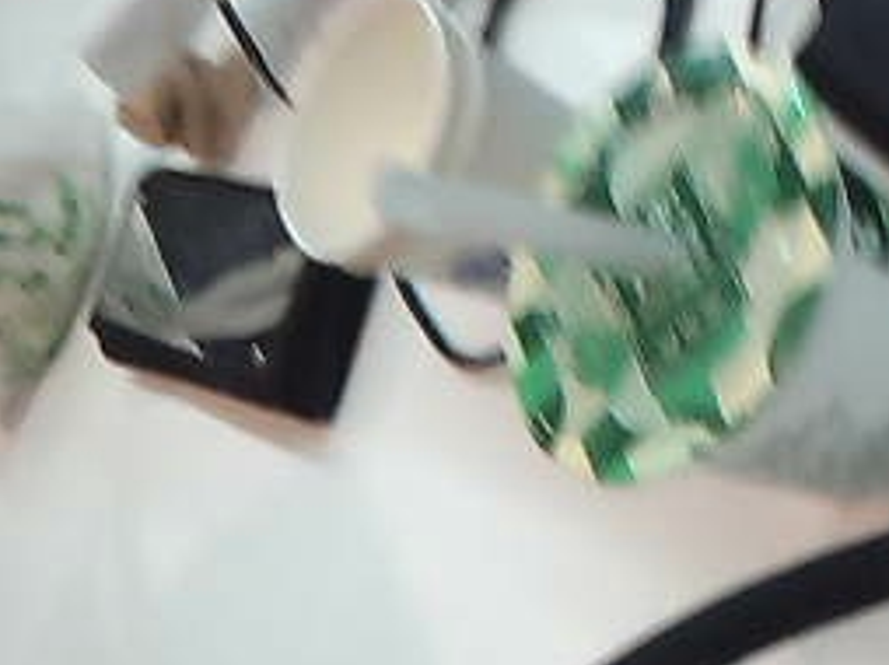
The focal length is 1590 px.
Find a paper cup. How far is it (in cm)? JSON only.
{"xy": [834, 351], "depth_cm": 31.0}
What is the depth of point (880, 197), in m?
0.32
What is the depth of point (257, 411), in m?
0.63
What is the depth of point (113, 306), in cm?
68.0
